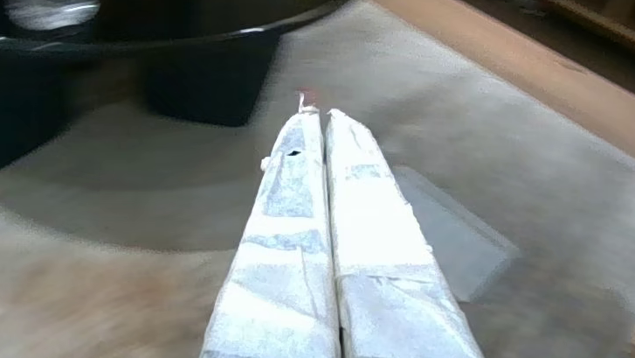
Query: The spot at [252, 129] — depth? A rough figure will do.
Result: 116 cm
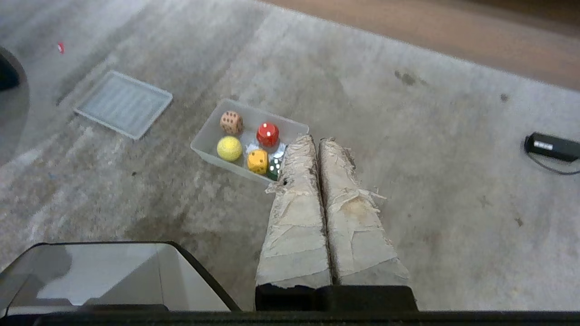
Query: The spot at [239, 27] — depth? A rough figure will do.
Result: 106 cm
